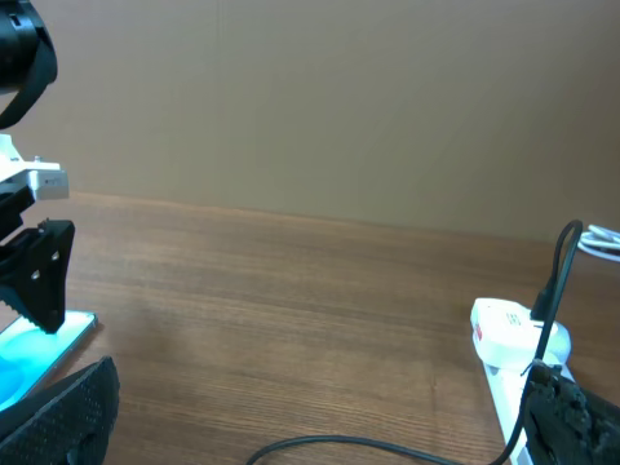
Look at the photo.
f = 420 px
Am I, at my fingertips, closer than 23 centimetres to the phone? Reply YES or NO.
NO
